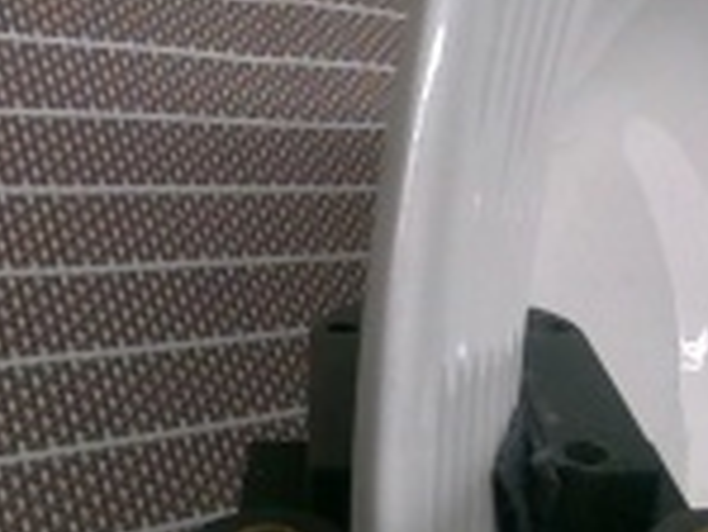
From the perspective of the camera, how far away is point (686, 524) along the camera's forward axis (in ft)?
0.25

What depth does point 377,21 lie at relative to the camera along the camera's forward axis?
0.689 feet

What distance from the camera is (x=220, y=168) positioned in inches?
6.65

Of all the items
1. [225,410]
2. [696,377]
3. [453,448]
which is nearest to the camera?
[453,448]

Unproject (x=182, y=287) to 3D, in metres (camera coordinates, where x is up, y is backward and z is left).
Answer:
(-0.003, -0.154, 0.026)

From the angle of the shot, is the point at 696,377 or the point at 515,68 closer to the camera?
the point at 515,68

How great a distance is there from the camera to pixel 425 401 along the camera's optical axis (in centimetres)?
7.2

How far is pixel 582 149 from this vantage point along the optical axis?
17.6cm

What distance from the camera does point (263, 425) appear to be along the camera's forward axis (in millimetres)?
151

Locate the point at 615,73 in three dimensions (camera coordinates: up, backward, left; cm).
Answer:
(3.2, -17.7, -4.4)

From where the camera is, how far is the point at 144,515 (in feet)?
0.44

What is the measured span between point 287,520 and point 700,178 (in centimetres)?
13.6

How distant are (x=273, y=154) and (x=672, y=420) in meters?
0.09

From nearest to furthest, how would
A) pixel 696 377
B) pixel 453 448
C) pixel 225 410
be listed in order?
pixel 453 448, pixel 225 410, pixel 696 377

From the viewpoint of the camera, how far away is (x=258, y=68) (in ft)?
0.60

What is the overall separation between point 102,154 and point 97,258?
18mm

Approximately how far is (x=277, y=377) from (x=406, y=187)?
3.48 inches

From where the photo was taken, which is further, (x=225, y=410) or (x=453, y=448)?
(x=225, y=410)

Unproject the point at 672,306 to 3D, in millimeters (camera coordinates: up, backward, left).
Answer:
(-8, -189, -58)

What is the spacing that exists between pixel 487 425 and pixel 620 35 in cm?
11.1

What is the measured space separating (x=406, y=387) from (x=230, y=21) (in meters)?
0.13

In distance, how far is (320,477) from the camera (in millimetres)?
82
